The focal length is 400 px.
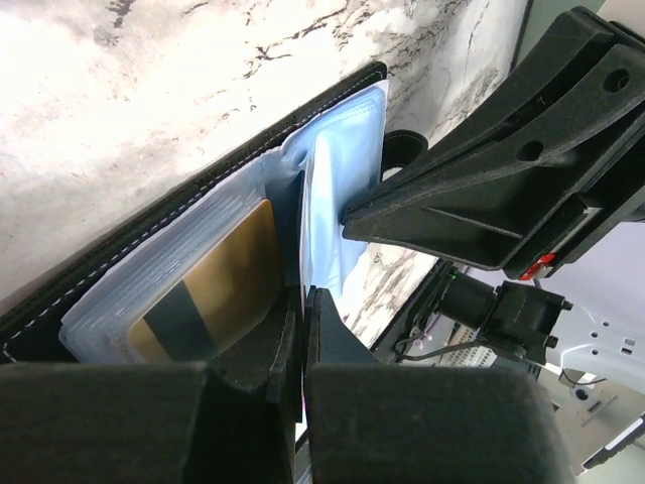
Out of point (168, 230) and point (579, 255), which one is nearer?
point (168, 230)

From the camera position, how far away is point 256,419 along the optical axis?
0.05m

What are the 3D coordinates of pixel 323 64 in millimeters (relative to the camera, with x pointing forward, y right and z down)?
(134, -1, -62)

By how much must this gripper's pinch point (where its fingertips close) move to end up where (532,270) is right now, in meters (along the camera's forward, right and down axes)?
(0.036, 0.104, -0.008)

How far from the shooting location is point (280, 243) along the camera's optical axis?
0.14 metres

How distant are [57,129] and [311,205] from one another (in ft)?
0.29

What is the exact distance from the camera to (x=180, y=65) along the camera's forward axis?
0.299ft

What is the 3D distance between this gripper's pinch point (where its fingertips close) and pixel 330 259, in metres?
0.03

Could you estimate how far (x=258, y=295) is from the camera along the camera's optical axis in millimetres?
131

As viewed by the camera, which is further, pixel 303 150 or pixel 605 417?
pixel 605 417

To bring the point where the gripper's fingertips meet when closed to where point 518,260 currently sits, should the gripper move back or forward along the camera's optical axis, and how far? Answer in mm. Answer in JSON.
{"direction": "forward", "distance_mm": 36}

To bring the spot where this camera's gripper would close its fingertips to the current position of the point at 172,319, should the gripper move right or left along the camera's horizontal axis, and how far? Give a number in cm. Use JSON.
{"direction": "left", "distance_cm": 3.1}

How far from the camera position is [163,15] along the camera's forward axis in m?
0.08

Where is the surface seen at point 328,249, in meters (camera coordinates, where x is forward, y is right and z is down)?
(0.173, 0.001, 0.001)

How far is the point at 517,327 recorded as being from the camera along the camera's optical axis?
445 millimetres

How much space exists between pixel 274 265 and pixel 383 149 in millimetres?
88

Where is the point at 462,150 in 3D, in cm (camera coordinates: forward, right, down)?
(16.3, 5.6, -4.0)

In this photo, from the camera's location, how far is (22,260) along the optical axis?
8.0 cm

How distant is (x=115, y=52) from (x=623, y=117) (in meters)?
0.16

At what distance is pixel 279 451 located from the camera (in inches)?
2.58

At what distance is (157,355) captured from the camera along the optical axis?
98mm

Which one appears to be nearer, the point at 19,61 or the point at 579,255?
the point at 19,61

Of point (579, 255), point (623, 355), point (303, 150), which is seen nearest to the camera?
point (303, 150)

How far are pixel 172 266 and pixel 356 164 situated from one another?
9.5cm

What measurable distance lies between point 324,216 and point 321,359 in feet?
0.28

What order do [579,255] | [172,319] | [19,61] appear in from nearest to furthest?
[19,61] → [172,319] → [579,255]

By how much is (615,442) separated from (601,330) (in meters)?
0.45
